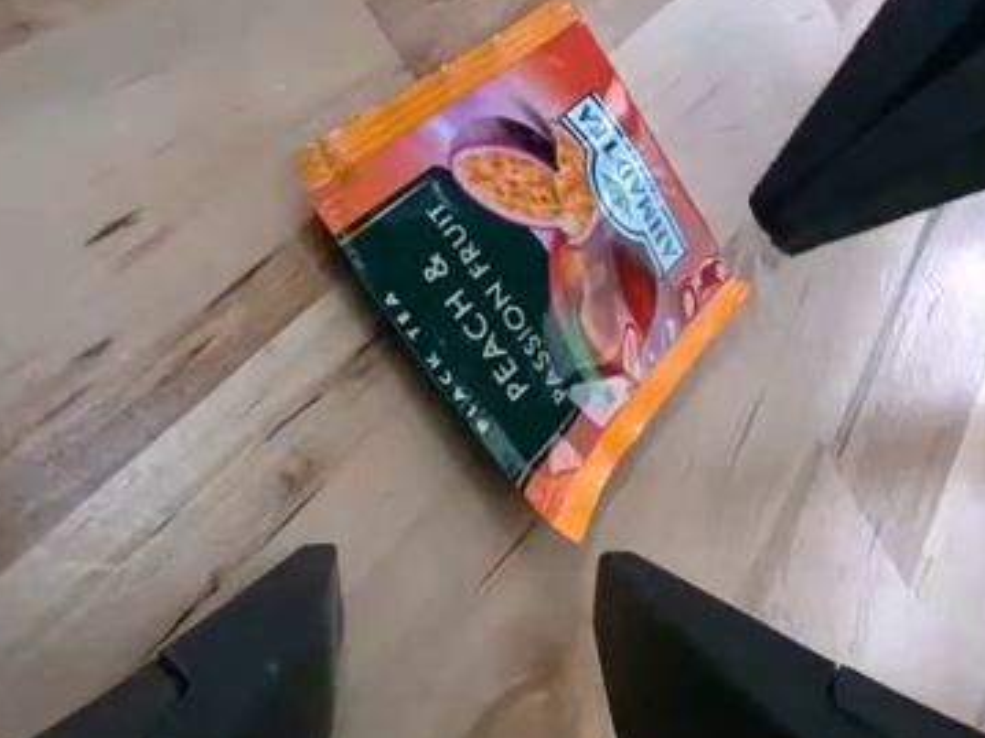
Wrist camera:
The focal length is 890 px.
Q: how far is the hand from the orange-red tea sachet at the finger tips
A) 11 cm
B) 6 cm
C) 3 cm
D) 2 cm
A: B) 6 cm
